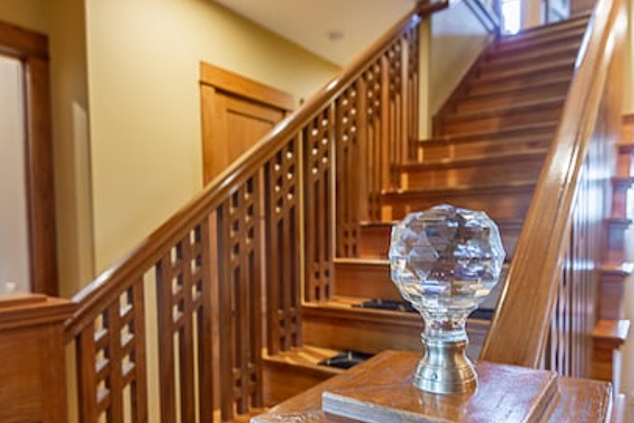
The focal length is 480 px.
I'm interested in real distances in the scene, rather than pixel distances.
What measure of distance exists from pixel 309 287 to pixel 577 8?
6072 mm

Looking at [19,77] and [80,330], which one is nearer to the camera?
[80,330]

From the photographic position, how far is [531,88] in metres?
3.24

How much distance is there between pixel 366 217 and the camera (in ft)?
8.33

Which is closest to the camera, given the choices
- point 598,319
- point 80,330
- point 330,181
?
point 80,330

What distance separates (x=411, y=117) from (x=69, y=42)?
1830 mm

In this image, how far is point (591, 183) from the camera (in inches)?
52.7

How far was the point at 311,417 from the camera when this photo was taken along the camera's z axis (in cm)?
54

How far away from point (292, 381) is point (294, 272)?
1.49ft

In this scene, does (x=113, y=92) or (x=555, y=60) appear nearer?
(x=113, y=92)

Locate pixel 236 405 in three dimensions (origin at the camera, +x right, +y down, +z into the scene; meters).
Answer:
(-0.31, 0.75, 1.81)

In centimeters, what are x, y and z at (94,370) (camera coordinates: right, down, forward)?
(-61, 44, 133)

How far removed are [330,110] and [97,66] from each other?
107 cm

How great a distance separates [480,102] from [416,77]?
643 millimetres

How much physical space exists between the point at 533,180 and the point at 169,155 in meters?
1.83

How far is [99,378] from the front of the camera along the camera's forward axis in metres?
1.35

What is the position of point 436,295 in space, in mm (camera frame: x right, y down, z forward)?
(146, 104, 574)

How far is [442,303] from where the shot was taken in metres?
0.57

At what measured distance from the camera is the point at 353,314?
190 centimetres

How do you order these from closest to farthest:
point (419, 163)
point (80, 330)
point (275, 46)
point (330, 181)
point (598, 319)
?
1. point (80, 330)
2. point (598, 319)
3. point (330, 181)
4. point (419, 163)
5. point (275, 46)

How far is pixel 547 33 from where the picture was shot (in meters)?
3.81

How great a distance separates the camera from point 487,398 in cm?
52
